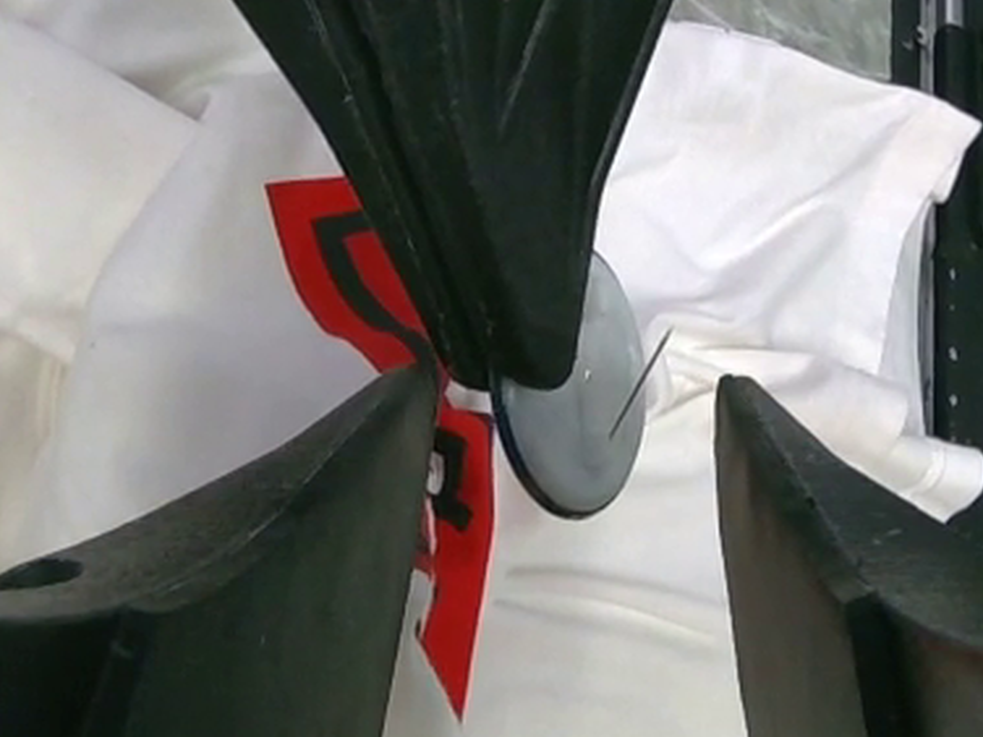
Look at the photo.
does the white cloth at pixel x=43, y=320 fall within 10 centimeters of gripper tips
no
